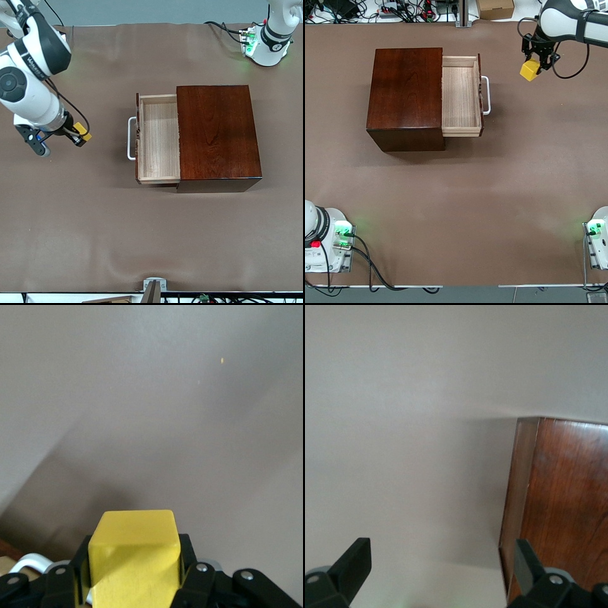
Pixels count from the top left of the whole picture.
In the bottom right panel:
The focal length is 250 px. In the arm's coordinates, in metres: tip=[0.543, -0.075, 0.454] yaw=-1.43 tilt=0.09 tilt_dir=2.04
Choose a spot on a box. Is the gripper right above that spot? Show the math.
Box: pixel (589, 507)
Going straight down, the gripper lands at: (468, 462)
Error right in the image ≈ 0.205 m
Error up in the image ≈ -0.049 m
Image right, in the arm's axes = (cos(yaw), sin(yaw)) = (cos(-1.43), sin(-1.43)) = (0.140, -0.990)
Image up, in the arm's axes = (-sin(yaw), cos(yaw)) = (0.990, 0.140)
Move = error right · image right + error up · image up = 0.205 · (0.140, -0.990) + (-0.049) · (0.990, 0.140) = (-0.020, -0.210) m
Goal = tip + move = (0.543, -0.075) + (-0.020, -0.210) = (0.523, -0.285) m
Length of the move = √((-0.020)² + (-0.210)²) = 0.211 m
Lined up (within 0.02 m)? 0.211 ≥ 0.02, so no
